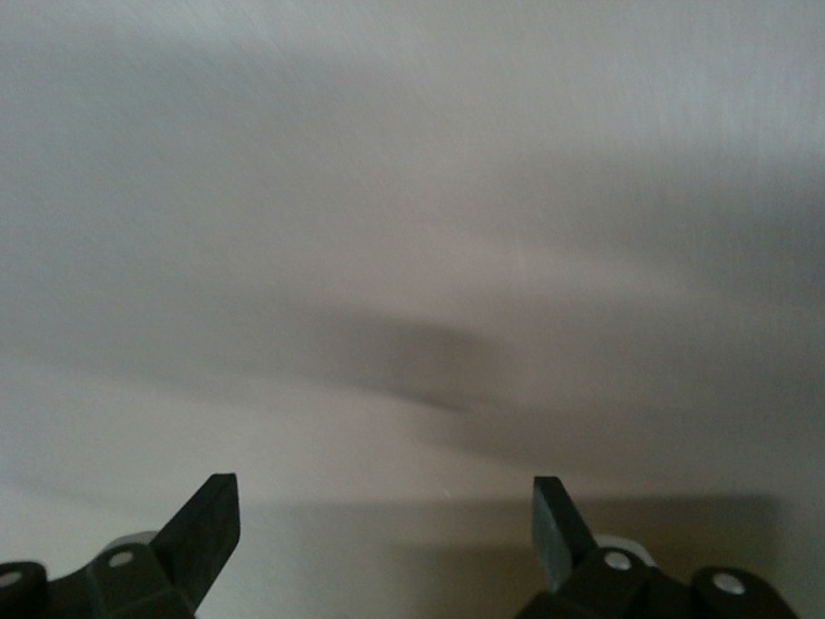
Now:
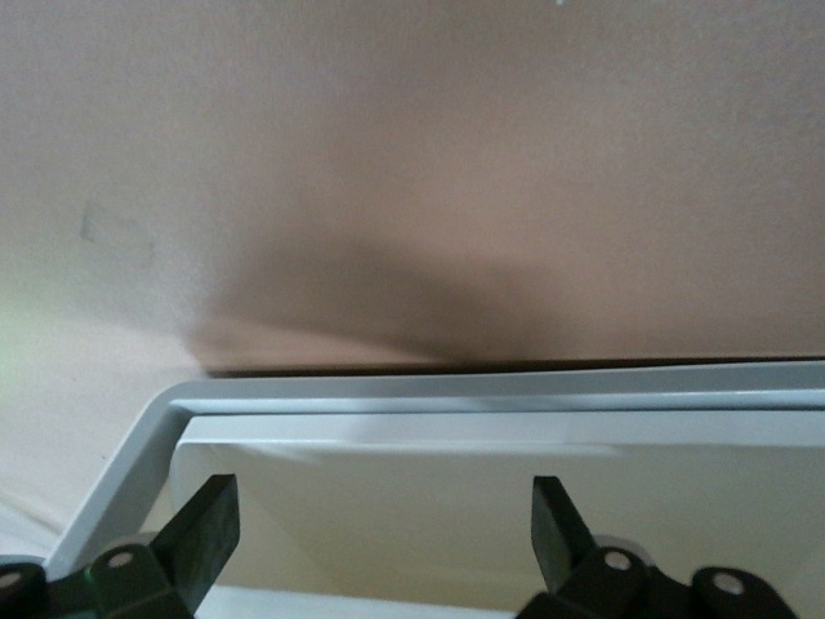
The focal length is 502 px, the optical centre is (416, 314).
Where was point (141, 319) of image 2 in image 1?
out of view
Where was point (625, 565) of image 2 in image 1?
on the gripper
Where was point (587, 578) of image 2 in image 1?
on the gripper
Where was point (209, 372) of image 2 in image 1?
out of view
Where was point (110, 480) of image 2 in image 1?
out of view
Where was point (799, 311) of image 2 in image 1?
out of view
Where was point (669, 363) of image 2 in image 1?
out of view
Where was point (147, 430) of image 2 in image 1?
out of view
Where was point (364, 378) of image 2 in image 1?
out of view
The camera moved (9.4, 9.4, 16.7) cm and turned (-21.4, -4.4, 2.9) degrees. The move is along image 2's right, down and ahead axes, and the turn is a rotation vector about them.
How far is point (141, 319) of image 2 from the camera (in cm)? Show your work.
Same point in image 1: out of view, so can't triangulate
Depth by eye ≈ 20.0 cm
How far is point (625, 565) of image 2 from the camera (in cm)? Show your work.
Same point in image 1: it moves with the camera, so can't triangulate
Depth by eye ≈ 10.3 cm
